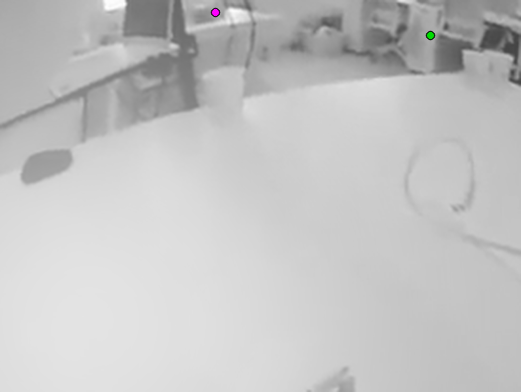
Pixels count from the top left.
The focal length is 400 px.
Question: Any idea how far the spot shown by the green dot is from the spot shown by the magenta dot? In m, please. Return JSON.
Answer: {"result_m": 2.161}

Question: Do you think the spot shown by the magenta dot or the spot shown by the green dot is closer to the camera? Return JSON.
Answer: {"result": "spot shown by the magenta dot"}

